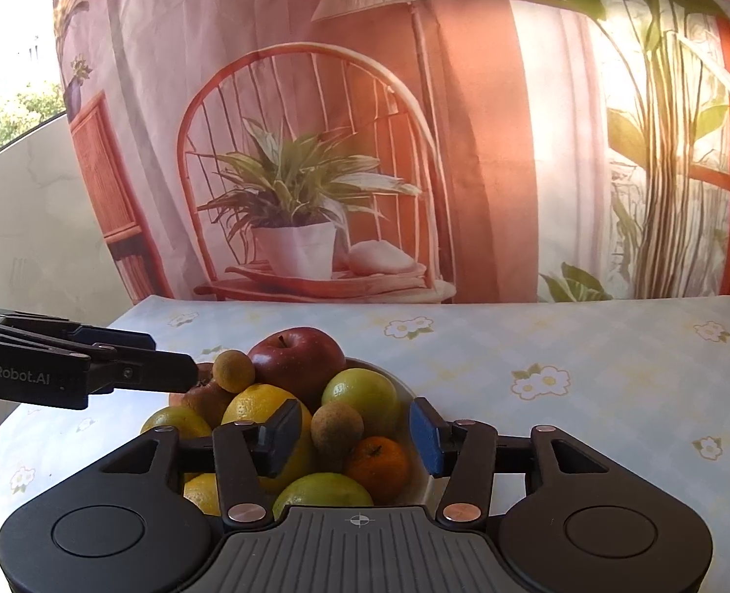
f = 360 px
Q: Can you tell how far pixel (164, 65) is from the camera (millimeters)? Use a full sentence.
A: In this image, the depth of pixel (164, 65) is roughly 416 mm.
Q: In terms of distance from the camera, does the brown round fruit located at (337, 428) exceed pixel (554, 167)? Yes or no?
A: No.
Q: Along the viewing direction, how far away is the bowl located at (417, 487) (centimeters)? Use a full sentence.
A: The camera sees the bowl located at (417, 487) at a depth of 16.5 cm.
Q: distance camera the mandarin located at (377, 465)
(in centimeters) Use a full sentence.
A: The mandarin located at (377, 465) is at a depth of 17.0 cm.
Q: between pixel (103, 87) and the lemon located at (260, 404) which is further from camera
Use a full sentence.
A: Of pixel (103, 87) and the lemon located at (260, 404), the camera is farther from pixel (103, 87).
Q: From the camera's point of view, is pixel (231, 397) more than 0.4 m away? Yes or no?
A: No.
